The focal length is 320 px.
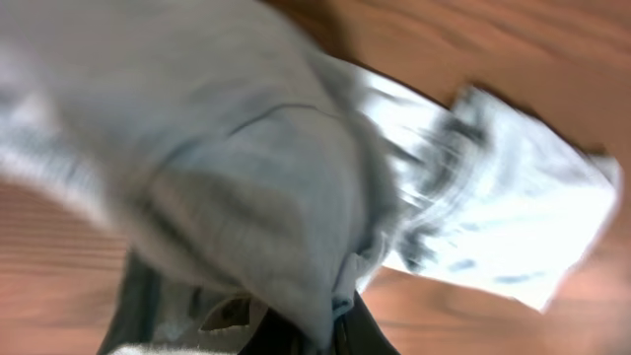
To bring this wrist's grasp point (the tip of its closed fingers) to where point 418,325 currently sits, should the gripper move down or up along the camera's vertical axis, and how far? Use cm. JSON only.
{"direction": "down", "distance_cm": 11.1}

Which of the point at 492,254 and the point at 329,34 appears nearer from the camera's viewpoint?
the point at 329,34

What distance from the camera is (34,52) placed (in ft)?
0.643

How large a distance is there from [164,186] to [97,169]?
0.049 metres

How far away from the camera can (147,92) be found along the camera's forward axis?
0.690ft

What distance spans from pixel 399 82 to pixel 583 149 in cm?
19.3

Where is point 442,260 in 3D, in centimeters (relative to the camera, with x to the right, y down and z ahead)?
(11.3, 7.6, 29.2)

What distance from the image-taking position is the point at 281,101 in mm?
221

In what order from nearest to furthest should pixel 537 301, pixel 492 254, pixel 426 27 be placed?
pixel 426 27 < pixel 492 254 < pixel 537 301

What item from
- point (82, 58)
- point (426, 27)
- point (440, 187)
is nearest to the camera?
point (82, 58)

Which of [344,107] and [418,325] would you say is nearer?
[344,107]

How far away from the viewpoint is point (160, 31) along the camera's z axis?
20.5cm

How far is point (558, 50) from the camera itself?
0.255m

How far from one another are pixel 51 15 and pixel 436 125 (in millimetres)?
266

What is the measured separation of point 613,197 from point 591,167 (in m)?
0.048

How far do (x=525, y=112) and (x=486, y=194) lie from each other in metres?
0.075

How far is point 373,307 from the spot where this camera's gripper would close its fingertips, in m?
0.221

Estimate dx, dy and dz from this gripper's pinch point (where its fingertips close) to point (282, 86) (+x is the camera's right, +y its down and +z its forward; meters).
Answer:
(-0.023, -0.097, 0.126)

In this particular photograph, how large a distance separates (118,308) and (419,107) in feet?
0.896

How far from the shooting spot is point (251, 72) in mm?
218

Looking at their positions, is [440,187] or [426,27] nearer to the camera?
[426,27]

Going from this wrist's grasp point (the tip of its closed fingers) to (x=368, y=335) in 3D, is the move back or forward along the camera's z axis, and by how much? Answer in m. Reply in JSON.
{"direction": "back", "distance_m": 0.036}

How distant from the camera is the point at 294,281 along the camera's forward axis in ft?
0.283

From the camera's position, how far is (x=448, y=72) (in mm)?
242

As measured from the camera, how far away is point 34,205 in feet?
0.697

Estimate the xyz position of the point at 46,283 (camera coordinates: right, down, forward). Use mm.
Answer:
(-196, 76, 229)

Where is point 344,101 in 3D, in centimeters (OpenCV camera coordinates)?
(1.9, -5.6, 23.4)
